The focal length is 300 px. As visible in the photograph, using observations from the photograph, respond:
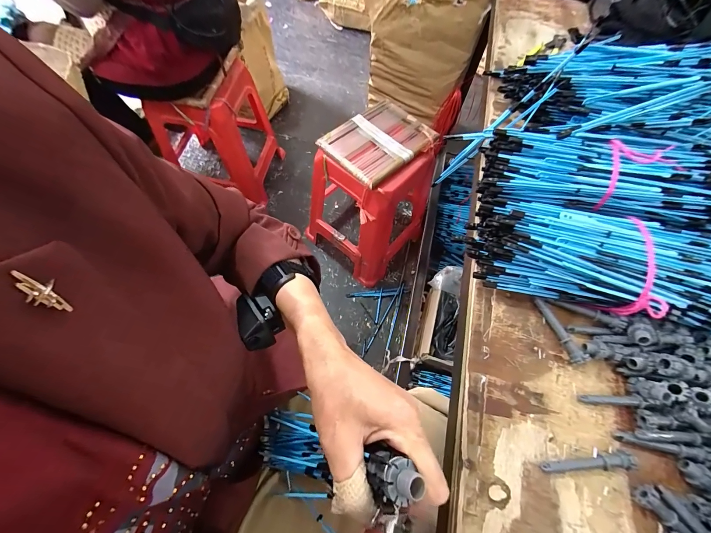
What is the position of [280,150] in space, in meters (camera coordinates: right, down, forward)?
(-0.385, -0.599, 1.571)

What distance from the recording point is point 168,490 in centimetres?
20.0

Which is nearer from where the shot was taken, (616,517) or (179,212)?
(179,212)

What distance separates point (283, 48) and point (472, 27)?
1.711m

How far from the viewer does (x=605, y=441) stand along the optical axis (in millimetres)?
347

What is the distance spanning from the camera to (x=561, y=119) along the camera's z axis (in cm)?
46.5

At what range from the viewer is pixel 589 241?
1.211 ft

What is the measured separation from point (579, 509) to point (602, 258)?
10.72 inches

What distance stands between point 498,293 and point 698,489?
0.280 meters

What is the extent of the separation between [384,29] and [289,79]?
1138mm

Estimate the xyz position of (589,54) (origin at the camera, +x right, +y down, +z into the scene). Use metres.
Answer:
(0.353, -0.318, 0.458)

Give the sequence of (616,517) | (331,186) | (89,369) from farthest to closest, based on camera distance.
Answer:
(331,186) > (616,517) > (89,369)

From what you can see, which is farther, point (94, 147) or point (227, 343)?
point (227, 343)

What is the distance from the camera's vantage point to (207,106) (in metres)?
1.003

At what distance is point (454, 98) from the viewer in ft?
3.873

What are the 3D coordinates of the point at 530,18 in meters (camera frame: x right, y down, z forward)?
(0.463, -0.656, 0.804)

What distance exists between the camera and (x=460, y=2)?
3.085ft

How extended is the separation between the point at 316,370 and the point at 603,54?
0.621 m

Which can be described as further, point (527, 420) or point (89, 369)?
point (527, 420)

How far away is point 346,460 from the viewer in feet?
0.621

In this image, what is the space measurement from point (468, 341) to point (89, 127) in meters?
0.400

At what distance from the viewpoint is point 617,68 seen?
0.452 metres

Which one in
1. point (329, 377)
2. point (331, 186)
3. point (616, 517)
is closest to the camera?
point (329, 377)
